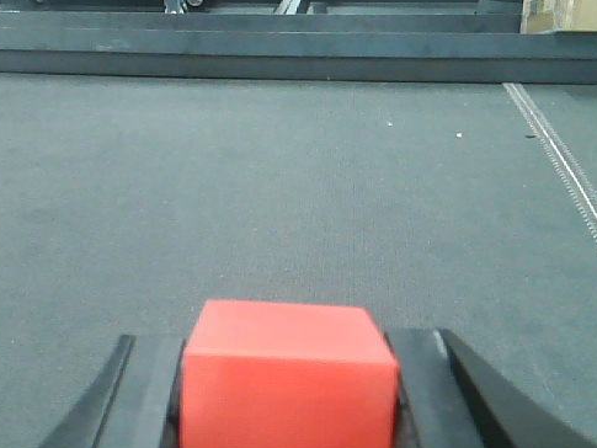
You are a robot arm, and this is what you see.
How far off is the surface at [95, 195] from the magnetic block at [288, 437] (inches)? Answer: 24.9 in
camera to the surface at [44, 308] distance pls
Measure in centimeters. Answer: 51.3 cm
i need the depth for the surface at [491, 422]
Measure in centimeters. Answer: 8.2 cm
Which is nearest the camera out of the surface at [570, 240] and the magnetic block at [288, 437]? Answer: The magnetic block at [288, 437]
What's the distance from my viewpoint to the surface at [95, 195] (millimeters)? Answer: 678 mm
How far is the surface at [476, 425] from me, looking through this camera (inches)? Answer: 3.4 in
